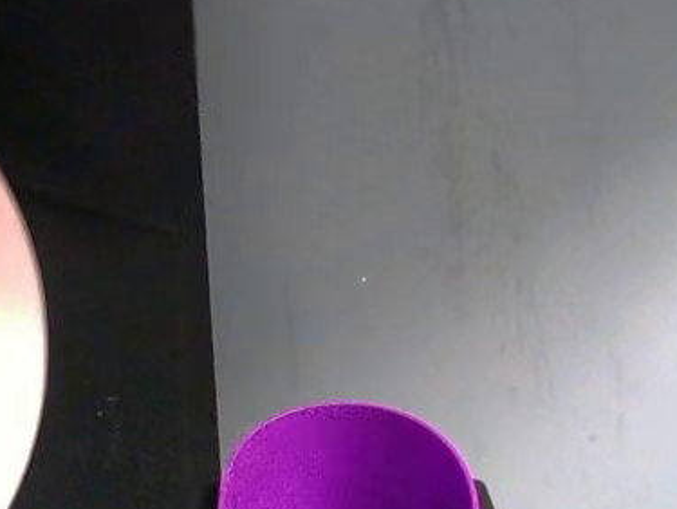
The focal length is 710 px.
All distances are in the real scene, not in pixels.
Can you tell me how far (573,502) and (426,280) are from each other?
250mm

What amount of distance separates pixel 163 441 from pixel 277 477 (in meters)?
0.258

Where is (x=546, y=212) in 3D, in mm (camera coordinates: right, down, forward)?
(204, -42, 717)

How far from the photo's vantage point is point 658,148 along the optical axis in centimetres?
69.7

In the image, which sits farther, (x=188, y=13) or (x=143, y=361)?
(x=188, y=13)

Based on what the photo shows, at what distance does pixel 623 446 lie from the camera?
672 millimetres

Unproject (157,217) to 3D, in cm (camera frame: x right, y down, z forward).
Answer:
(-10.9, -2.2, 42.4)

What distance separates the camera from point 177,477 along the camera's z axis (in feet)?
1.340

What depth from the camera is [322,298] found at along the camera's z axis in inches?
30.23

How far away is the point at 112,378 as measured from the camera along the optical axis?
1.188 ft

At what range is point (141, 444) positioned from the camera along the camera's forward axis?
377 millimetres

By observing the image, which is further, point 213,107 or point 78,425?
point 213,107

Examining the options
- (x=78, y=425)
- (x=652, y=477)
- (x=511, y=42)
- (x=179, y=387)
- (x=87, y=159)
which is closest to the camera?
(x=78, y=425)

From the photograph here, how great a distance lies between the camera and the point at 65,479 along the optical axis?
318 mm

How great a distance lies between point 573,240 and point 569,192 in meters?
0.049

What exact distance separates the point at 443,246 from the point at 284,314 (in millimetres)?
186

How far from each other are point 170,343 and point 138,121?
13.5 cm

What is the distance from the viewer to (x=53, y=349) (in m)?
0.322

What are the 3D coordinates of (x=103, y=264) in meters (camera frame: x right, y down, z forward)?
(-0.123, 0.005, 0.367)

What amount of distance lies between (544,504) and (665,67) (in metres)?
0.436

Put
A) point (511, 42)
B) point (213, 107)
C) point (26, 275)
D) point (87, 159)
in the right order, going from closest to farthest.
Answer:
point (26, 275)
point (87, 159)
point (511, 42)
point (213, 107)

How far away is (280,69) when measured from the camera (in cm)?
81.7

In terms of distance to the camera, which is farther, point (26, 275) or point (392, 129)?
point (392, 129)
